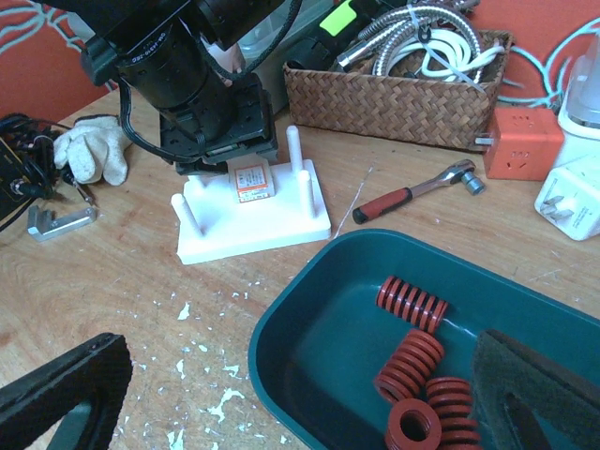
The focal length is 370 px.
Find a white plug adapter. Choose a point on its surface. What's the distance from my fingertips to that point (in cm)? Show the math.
Where the fingertips would meet: pixel (300, 348), depth ≈ 9.6 cm
White plug adapter: pixel (567, 201), depth ≈ 33.2 cm
Ahead = object depth - fingertip depth = 33.2 - 9.6 = 23.6 cm
Right of the fingertips ≈ 24.9 cm
Down from the fingertips ≈ -5.3 cm
Distance = √(ahead² + right² + down²) = √(23.6² + 24.9² + (-5.3)²) = 34.7 cm
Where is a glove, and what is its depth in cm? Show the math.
Location: (92, 147)
Edge pixels: (54, 147), (123, 151)
Size in pixels = √((123 - 54)² + (151 - 147)²) = 69 px
Physical size ≈ 9.3 cm
Depth = focal length · physical size / size in pixels = 370 · 9.3 / 69 = 49.9 cm
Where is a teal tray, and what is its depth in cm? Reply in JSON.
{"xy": [323, 339], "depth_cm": 30.0}
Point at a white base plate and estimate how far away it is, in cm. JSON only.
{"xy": [236, 229], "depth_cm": 38.4}
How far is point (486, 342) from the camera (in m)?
0.089
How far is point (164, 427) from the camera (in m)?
0.271
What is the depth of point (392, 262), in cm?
30.5
